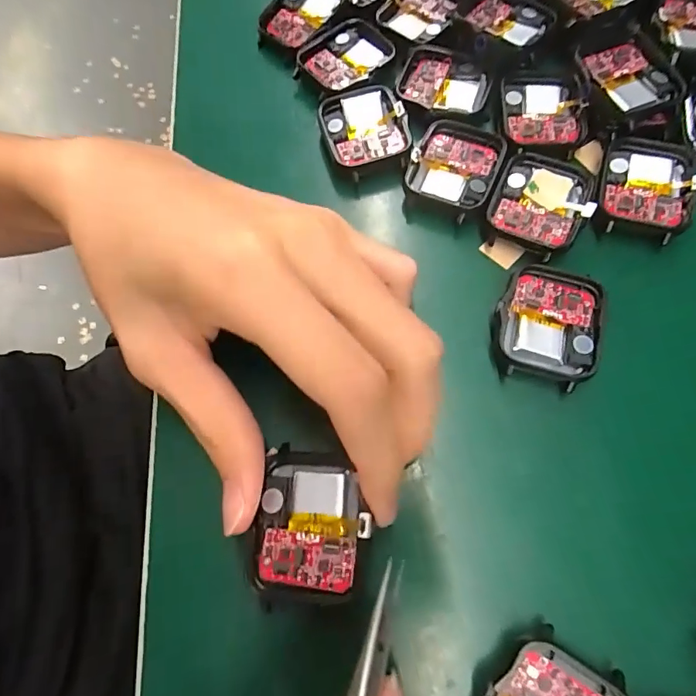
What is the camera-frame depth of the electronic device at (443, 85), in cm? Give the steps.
Opposite edges: (402, 69), (488, 96)
Actual span parallel to the image plane ~ 4.2 cm
Apparent span = sqrt((488 - 402)**2 + (96 - 69)**2) = 90 px
Focal length ~ 450 px
Distance from the camera = focal length * actual span / apparent span = 450 * 4.2 / 90 = 21.0 cm
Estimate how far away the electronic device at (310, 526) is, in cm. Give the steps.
Opposite edges: (312, 451), (312, 603)
Actual span parallel to the image plane ~ 4.8 cm
Apparent span = 603 - 451 = 152 px
Distance from the camera = focal length * actual span / apparent span = 450 * 4.8 / 152 = 14.2 cm
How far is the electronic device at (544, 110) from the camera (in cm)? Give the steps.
Opposite edges: (501, 105), (586, 105)
Actual span parallel to the image plane ~ 3.9 cm
Apparent span = 586 - 501 = 85 px
Distance from the camera = focal length * actual span / apparent span = 450 * 3.9 / 85 = 20.6 cm
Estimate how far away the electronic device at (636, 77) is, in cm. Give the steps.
Opposite edges: (603, 31), (669, 109)
Actual span parallel to the image plane ~ 4.5 cm
Apparent span = sqrt((669 - 603)**2 + (109 - 31)**2) = 102 px
Distance from the camera = focal length * actual span / apparent span = 450 * 4.5 / 102 = 19.9 cm
